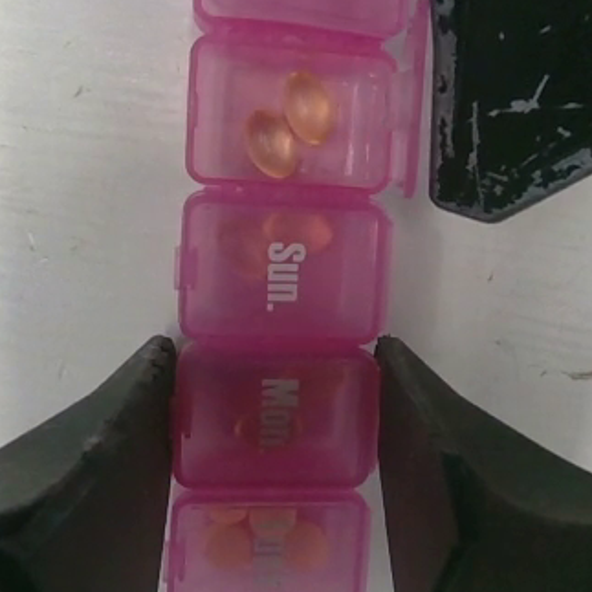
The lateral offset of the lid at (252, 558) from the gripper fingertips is 0.5 cm to the left.
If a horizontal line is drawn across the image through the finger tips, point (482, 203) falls above it.
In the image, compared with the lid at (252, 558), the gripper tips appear higher.
